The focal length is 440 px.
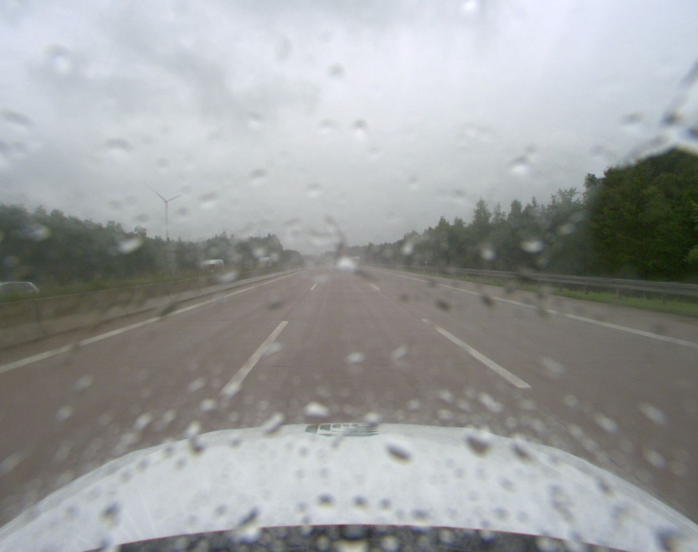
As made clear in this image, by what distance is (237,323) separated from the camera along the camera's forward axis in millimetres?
10924

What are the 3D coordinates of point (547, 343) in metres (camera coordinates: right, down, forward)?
(3.48, 1.16, 7.97)

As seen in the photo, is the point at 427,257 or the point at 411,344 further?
the point at 427,257

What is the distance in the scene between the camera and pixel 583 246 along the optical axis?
47.1 m

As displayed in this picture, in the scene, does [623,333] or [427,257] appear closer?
[623,333]

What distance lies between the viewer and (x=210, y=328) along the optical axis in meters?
10.3

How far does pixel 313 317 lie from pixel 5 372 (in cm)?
666

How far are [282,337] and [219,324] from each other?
2.93m

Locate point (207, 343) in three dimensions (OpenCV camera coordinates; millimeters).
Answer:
(-2706, 1256, 8394)

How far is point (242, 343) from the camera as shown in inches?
326

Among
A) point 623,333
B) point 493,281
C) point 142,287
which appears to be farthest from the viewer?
point 493,281

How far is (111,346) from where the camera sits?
807cm

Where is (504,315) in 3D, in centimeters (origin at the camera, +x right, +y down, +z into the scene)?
(398, 98, 1159)

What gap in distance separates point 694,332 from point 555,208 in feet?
174

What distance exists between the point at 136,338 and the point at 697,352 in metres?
9.90

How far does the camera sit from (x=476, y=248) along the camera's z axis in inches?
2857

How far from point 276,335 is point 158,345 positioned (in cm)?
226

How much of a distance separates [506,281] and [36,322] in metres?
22.6

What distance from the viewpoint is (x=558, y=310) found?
12715mm

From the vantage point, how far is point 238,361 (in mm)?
6699

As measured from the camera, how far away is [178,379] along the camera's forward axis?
5.81 m

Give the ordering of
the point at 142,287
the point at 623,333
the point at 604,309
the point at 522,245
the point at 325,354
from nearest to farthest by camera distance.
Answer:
1. the point at 325,354
2. the point at 623,333
3. the point at 604,309
4. the point at 142,287
5. the point at 522,245

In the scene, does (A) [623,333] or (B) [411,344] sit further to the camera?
(A) [623,333]
